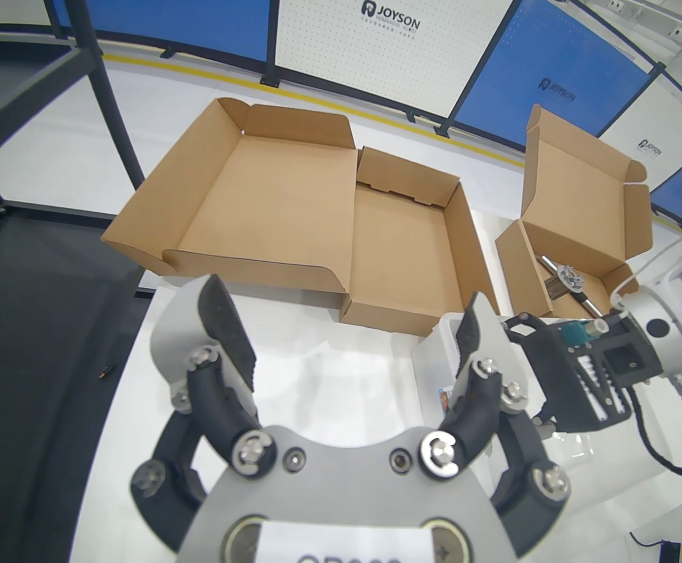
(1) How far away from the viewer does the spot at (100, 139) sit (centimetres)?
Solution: Around 119.4 centimetres.
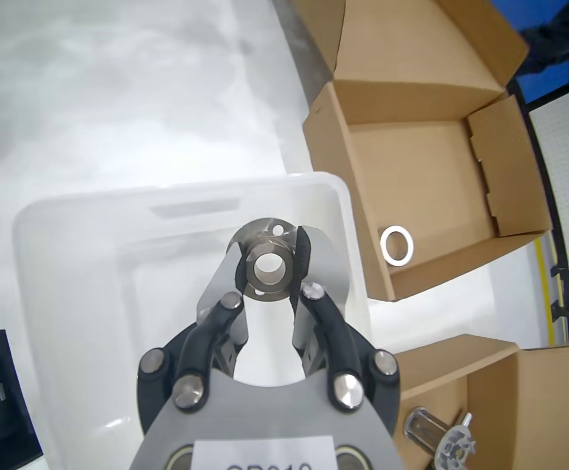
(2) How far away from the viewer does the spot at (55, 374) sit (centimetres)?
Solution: Around 17.2 centimetres.
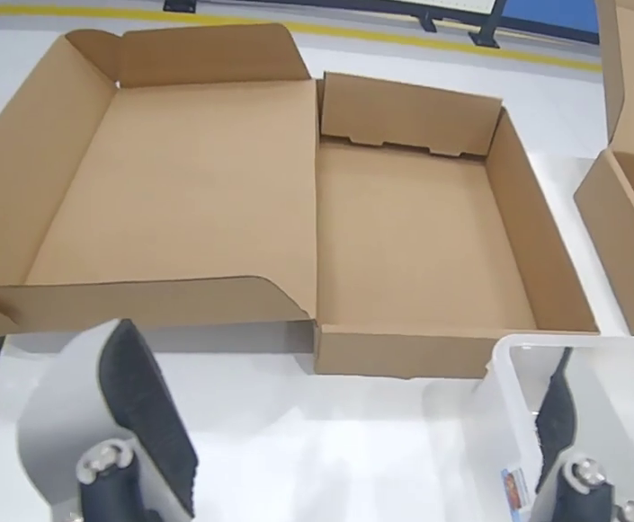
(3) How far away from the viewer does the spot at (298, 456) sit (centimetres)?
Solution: Around 28.6 centimetres.
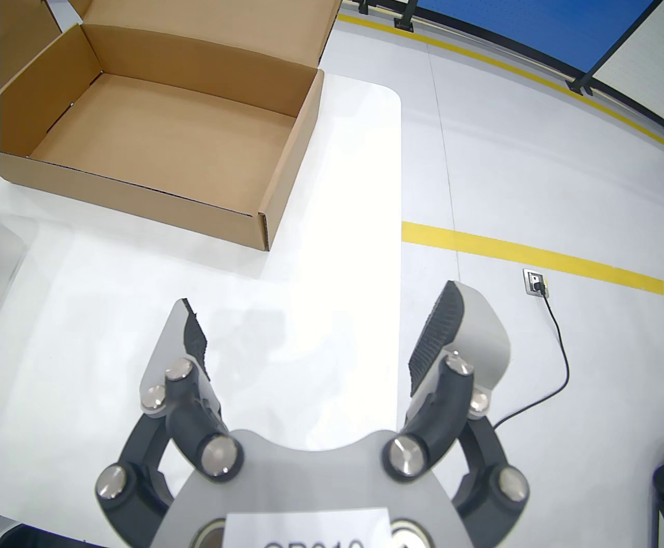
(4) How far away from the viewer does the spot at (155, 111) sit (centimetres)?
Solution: Around 30.0 centimetres.
